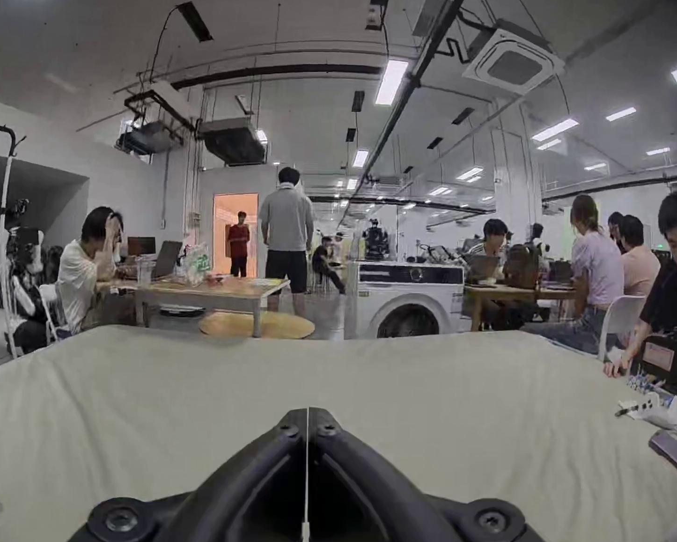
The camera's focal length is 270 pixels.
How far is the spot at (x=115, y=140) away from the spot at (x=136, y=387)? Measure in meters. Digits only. 6.23
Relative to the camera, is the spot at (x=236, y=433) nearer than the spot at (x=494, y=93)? Yes
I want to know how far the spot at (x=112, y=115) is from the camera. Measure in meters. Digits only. 3.56
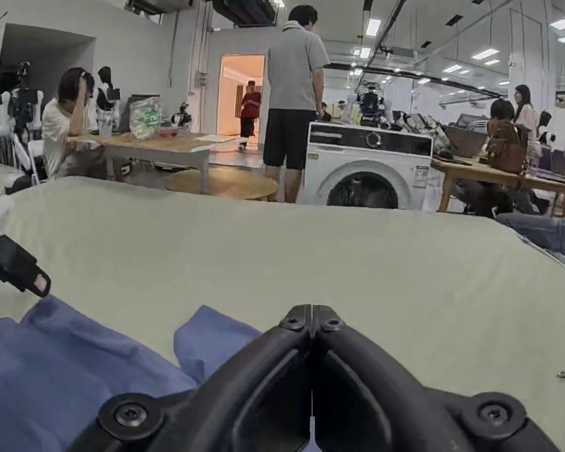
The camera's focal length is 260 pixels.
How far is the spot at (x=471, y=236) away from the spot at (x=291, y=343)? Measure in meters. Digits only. 0.82
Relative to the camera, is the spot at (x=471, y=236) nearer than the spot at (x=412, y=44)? Yes
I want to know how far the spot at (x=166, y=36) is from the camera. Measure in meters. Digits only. 4.67
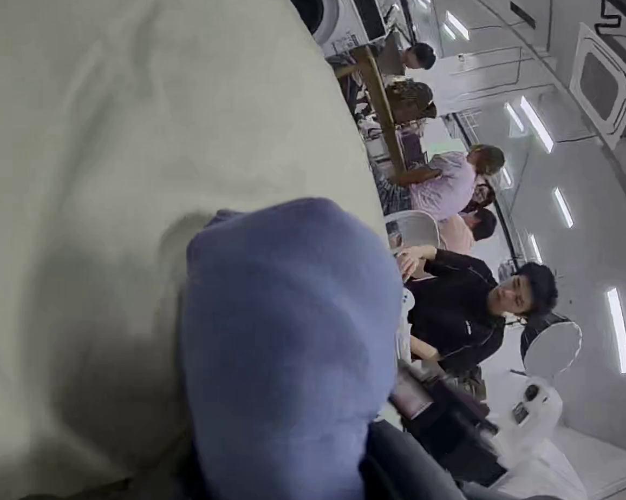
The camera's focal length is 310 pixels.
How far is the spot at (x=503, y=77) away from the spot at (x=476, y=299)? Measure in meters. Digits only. 6.96
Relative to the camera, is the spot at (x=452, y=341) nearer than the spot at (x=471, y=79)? Yes
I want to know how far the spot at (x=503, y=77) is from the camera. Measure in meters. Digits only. 5.45
